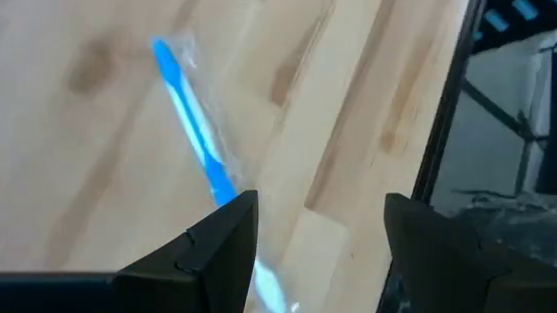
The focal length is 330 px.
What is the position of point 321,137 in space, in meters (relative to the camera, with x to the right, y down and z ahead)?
(0.033, -0.015, 0.248)

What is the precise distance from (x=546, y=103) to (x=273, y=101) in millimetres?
2230

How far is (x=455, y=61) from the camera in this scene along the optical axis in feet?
1.030

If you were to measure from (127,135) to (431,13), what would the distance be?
0.283 meters

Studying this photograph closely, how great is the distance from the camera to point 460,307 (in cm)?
6.3

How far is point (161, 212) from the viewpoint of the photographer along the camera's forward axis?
7.88 inches

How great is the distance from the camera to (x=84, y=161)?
0.185m

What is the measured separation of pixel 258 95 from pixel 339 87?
0.068 m

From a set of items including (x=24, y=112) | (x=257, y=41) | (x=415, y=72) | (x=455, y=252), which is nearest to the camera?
(x=455, y=252)

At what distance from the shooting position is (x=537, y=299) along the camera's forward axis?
0.046m

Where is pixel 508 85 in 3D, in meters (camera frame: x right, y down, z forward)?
(1.264, -0.392, 1.753)

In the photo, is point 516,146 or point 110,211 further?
point 516,146

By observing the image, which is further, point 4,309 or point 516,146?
point 516,146

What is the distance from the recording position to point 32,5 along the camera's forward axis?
17.8 centimetres

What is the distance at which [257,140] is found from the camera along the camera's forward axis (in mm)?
227

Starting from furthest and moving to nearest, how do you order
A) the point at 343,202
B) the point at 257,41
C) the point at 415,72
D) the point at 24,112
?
the point at 415,72
the point at 343,202
the point at 257,41
the point at 24,112

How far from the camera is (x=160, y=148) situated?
0.660 feet

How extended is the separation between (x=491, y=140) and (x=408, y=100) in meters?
1.703

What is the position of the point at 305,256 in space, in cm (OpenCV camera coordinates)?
(2.0, 7.2, 23.8)

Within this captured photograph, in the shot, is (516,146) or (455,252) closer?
(455,252)

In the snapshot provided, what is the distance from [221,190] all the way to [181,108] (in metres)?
0.056

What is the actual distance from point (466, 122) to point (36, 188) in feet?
5.806

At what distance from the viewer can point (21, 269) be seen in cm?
17.2
